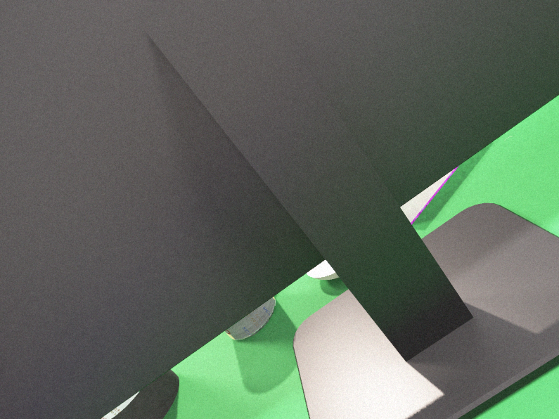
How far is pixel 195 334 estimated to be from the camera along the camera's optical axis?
303 millimetres

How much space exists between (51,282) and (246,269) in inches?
4.92

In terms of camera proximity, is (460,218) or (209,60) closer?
(209,60)

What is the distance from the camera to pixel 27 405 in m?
0.306

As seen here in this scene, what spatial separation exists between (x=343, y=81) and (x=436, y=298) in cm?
15.2

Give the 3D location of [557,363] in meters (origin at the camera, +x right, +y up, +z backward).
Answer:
(0.156, -0.086, -0.242)

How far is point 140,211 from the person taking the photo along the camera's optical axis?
0.269 meters

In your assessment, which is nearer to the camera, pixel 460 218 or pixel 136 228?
pixel 136 228

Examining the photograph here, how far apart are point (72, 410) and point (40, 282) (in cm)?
10.4

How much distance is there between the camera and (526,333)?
25.9cm

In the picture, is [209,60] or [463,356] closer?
[209,60]

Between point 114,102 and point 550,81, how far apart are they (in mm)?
266

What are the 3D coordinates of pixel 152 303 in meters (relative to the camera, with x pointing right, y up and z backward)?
(-0.086, -0.063, -0.291)

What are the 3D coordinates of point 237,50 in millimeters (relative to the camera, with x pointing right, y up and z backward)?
(-21, 81, -219)

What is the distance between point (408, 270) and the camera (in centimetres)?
27.4

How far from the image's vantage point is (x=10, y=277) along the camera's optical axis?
27.3 centimetres

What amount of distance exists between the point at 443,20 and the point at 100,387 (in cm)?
33.1

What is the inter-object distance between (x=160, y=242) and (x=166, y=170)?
0.157ft

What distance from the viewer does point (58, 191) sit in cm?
25.9

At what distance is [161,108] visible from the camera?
25.0 centimetres

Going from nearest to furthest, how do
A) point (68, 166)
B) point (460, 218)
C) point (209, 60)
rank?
point (209, 60), point (68, 166), point (460, 218)

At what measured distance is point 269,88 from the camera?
0.228 m

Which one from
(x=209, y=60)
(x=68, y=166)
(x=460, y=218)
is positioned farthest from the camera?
(x=460, y=218)
